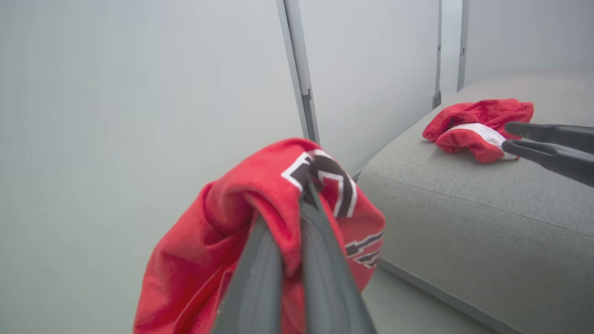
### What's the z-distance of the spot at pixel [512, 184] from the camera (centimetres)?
35.8

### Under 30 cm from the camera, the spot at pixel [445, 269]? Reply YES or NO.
NO

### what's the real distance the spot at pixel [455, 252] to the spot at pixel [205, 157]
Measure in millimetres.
549

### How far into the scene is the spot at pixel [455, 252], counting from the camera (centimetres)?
39.6

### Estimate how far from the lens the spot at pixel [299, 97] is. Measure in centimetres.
69.8

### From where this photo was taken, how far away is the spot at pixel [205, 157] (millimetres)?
537

